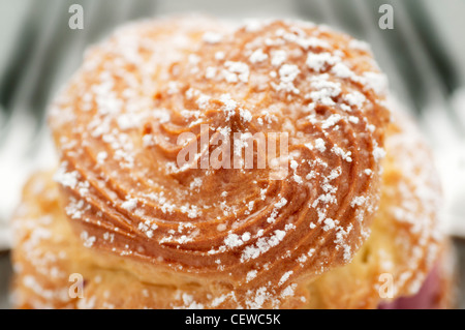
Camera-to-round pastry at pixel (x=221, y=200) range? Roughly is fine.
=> It's 12 centimeters away.
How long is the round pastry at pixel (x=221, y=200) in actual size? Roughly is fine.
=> Maybe 6 centimeters.
